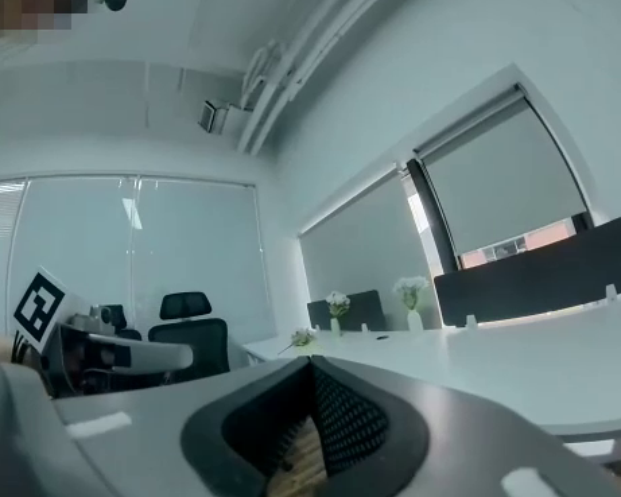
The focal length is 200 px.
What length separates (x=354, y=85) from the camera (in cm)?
126.7

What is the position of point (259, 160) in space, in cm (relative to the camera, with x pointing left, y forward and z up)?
(60.2, 227.2, 103.0)

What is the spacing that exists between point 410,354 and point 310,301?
1457 mm

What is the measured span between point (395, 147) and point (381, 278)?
81.5 cm

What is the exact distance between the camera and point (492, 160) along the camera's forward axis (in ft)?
2.485

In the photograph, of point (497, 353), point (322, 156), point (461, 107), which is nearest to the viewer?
point (497, 353)

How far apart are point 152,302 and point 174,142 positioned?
1.619 m

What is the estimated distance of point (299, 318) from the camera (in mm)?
1914

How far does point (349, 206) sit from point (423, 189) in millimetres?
573

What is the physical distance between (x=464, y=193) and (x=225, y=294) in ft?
6.087

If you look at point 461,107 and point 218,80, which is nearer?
point 461,107

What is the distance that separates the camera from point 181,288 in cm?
149.2

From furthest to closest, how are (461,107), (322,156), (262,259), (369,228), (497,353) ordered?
(262,259) → (322,156) → (369,228) → (461,107) → (497,353)

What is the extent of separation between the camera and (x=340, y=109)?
1402mm

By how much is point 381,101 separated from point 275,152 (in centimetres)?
158.2

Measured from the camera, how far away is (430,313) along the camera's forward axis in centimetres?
99.8

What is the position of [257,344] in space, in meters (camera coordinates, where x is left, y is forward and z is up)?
(0.417, 1.476, -0.747)

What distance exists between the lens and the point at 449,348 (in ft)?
1.832

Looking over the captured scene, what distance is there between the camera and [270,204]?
2.162 metres

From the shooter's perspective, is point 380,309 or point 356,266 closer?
point 380,309

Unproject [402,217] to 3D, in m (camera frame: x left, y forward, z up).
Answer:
(-0.555, 1.165, 0.193)

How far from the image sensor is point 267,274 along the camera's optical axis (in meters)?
1.908
